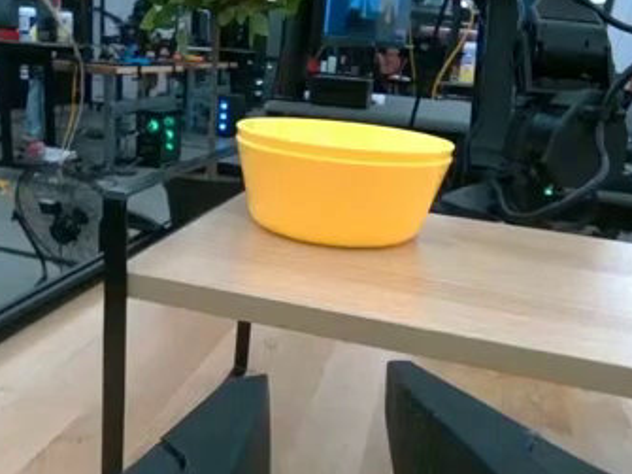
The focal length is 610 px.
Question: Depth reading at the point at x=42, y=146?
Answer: 329.7 cm

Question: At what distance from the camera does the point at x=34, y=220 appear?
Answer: 254.2 cm

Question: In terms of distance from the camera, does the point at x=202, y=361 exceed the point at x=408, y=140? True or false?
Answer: True

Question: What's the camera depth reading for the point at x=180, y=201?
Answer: 67.8 cm

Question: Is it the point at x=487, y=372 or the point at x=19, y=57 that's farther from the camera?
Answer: The point at x=19, y=57

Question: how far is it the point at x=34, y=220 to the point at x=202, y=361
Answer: 236.0 cm

